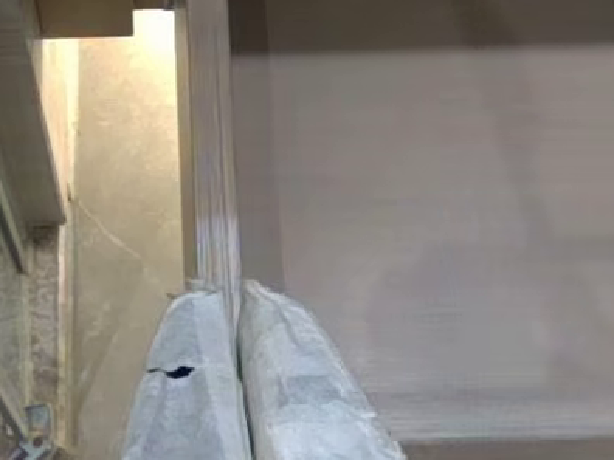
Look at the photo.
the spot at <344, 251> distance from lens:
54.1 cm.
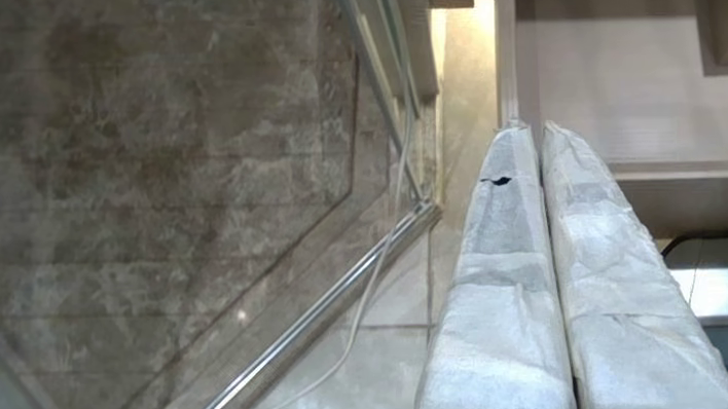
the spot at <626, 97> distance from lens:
74.7 cm.
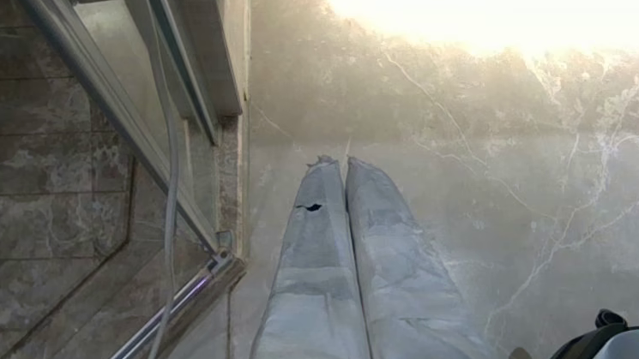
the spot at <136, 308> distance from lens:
59.4 cm.
